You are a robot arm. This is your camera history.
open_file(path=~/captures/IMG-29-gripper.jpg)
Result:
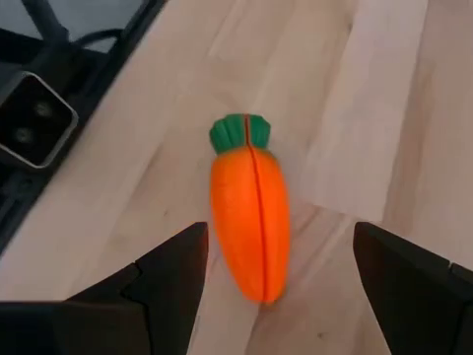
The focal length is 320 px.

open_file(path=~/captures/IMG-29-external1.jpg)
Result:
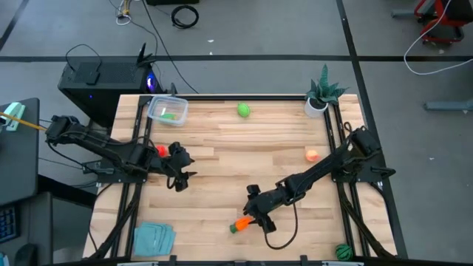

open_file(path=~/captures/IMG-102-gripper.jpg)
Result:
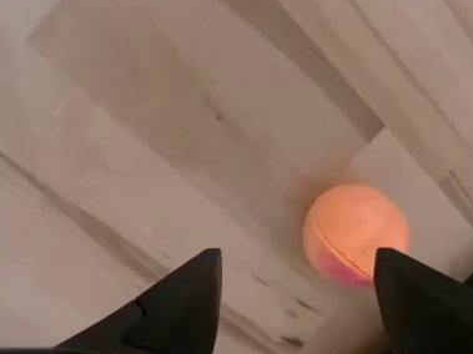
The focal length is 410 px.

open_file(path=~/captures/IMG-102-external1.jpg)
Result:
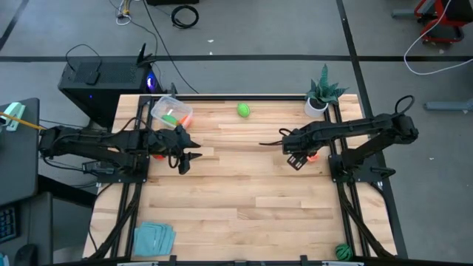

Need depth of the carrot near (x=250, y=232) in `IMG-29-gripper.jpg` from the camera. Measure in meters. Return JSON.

{"answer_m": 0.134}

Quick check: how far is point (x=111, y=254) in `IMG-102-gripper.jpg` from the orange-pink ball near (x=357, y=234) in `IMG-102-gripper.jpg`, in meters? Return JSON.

{"answer_m": 0.122}

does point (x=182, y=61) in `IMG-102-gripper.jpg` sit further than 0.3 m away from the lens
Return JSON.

{"answer": false}

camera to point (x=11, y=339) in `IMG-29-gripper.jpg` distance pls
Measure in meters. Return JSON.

{"answer_m": 0.037}

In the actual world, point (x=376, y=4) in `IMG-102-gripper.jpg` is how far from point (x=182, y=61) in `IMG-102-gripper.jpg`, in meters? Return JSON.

{"answer_m": 0.098}

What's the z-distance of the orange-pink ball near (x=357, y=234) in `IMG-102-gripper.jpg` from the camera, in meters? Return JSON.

{"answer_m": 0.179}

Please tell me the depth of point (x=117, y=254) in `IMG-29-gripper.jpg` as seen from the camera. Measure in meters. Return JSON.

{"answer_m": 0.172}

